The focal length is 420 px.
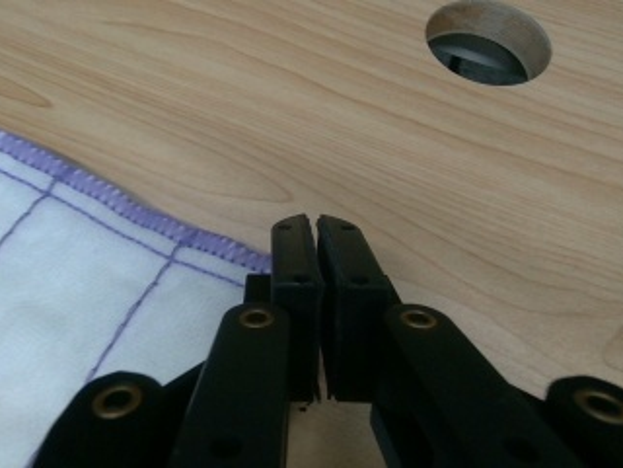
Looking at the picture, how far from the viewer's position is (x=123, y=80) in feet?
0.512

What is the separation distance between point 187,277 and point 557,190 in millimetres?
124

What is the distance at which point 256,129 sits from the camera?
0.151 metres

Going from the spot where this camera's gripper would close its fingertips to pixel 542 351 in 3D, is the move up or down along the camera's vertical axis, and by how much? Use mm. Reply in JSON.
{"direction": "down", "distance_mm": 27}

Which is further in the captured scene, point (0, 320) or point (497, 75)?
point (497, 75)

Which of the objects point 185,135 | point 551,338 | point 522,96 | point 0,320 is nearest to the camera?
point 0,320

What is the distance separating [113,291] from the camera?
0.367ft

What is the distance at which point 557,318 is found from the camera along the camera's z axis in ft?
0.426

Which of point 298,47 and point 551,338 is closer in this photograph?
point 551,338

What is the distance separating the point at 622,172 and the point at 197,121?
0.487 ft

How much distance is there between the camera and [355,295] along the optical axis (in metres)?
0.074

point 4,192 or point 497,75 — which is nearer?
point 4,192

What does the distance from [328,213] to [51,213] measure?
8.5 centimetres

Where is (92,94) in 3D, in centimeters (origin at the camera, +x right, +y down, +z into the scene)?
(-8.3, -5.3, 15.2)

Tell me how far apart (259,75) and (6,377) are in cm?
13.0

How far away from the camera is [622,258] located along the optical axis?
0.140 m

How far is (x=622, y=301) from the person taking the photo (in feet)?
0.439

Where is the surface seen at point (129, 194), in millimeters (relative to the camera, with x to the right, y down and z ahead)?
(-61, -13, 135)

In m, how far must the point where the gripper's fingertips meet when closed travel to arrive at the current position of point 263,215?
0.030

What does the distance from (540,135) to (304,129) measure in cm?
8.4

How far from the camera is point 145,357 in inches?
4.19

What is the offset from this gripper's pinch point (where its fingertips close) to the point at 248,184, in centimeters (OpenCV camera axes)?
(-1.9, -2.3, 2.8)

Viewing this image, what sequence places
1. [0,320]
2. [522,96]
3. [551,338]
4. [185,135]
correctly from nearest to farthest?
[0,320], [551,338], [185,135], [522,96]

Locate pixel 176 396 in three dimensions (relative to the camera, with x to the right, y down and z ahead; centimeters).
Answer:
(-2.0, 2.4, 6.1)

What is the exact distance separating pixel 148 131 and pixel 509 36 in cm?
16.0

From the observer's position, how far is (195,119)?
5.93 inches

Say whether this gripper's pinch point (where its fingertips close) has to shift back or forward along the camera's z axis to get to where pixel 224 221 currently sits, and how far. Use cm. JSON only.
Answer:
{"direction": "forward", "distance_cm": 2.1}
